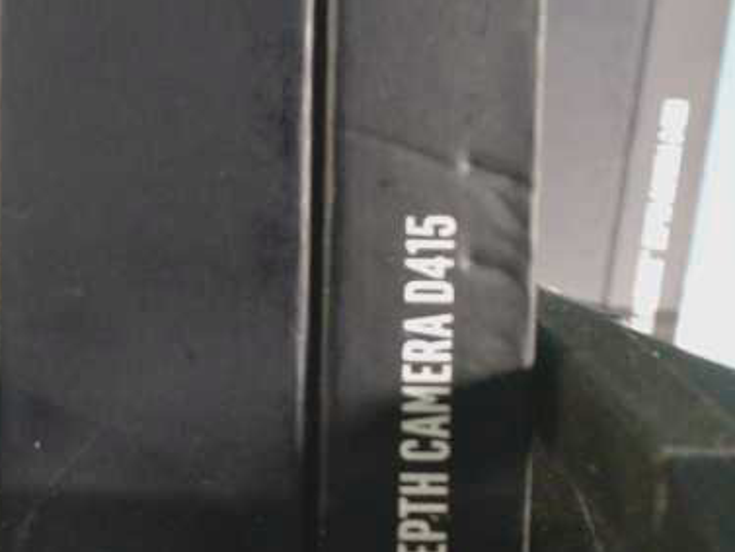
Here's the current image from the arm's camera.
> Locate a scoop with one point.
I can't find the scoop in this picture.
> box visible? Yes or no?
yes
> what depth is pixel x=291, y=441 at
around 12.5cm
> What's the distance from my viewpoint to pixel x=84, y=473?
around 12.5cm
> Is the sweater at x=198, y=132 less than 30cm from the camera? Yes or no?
The camera can't see the sweater from here.
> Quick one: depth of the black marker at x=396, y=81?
No black marker in view, so I can't say.
